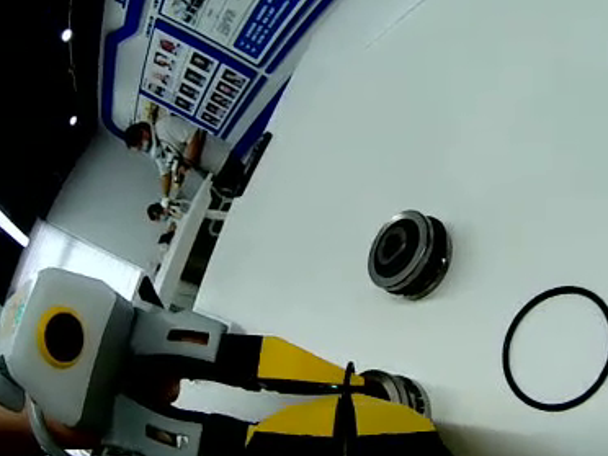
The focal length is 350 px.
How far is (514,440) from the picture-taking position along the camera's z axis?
0.276 feet

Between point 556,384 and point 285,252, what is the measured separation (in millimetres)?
282

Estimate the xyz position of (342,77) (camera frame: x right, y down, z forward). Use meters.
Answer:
(0.052, -0.221, 0.471)

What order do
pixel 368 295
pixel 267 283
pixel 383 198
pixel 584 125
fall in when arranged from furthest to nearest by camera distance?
pixel 267 283, pixel 383 198, pixel 368 295, pixel 584 125

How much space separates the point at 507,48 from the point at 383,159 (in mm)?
125

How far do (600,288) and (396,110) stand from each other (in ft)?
0.747

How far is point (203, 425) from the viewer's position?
0.130 m

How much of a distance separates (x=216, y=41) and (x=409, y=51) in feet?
8.892

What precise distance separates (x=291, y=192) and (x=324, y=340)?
9.18 inches

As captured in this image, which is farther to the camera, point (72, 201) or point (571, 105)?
point (72, 201)

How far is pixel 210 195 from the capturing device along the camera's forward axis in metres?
2.094

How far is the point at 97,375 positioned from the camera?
0.132 meters

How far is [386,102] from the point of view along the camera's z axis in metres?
0.299

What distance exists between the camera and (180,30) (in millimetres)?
2454

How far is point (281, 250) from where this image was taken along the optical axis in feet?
1.165

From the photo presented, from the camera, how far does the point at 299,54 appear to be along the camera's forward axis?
2448mm

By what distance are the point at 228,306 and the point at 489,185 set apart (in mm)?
367

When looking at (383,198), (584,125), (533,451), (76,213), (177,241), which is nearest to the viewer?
(533,451)

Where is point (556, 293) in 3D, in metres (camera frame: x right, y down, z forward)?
(0.088, 0.023, 0.096)

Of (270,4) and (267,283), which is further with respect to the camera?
(270,4)

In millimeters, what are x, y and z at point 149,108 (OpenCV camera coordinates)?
(-1788, -1346, 3511)

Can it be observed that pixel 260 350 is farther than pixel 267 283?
No

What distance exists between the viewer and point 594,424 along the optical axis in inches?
2.47
